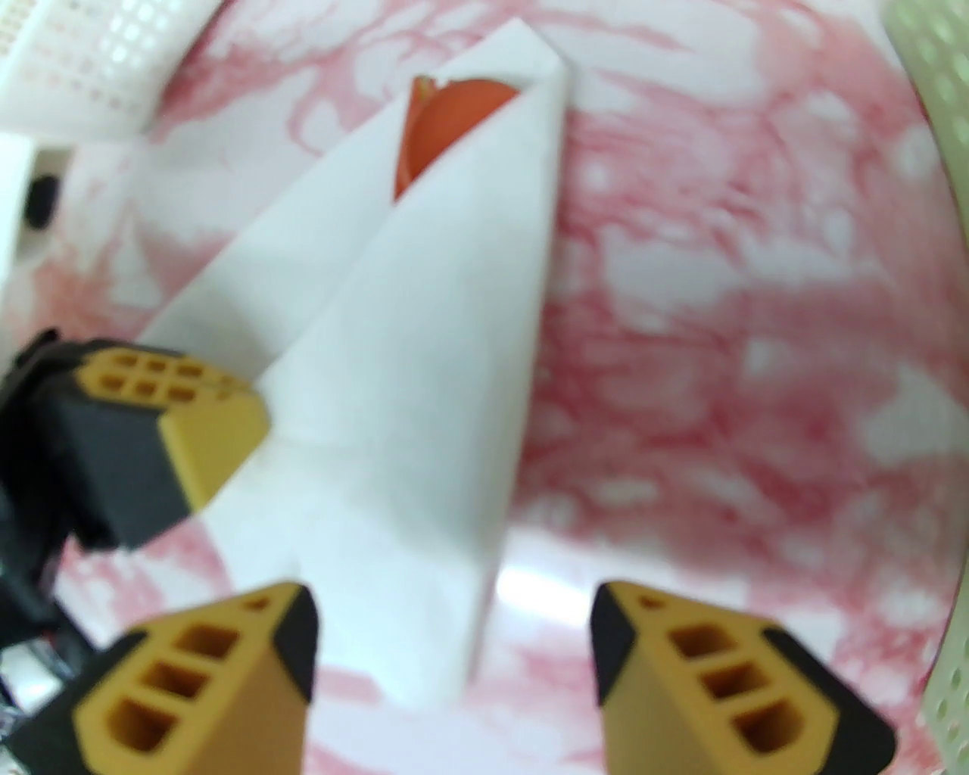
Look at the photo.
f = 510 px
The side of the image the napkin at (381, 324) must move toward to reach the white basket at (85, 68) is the left.
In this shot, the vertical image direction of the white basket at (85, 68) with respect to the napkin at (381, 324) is up.
